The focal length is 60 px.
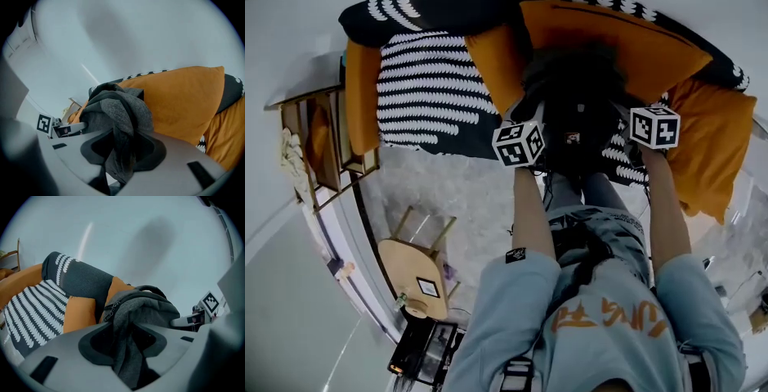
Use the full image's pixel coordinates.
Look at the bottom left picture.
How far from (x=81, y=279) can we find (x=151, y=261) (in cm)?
51.3

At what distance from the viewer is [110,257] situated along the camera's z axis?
0.346 m

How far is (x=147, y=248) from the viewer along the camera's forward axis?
0.980ft

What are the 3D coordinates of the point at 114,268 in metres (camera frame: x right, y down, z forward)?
(-0.054, -0.176, 0.384)

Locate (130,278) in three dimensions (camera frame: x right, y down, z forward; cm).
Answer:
(6.1, -11.3, 41.0)

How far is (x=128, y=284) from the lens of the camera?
0.418 m

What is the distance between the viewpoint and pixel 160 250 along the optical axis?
293 millimetres

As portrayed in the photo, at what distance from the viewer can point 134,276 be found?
0.399m

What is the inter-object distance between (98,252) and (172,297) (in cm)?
73.3

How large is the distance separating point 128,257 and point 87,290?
35.8cm

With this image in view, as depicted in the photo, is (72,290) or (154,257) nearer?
(154,257)

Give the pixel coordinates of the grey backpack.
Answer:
(147,307)

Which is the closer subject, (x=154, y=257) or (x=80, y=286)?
(x=154, y=257)

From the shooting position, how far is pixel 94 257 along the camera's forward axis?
1.139ft

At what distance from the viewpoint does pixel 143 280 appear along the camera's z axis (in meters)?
0.409

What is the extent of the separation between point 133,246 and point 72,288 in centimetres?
52.5

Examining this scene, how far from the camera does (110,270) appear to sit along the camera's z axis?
0.390 metres
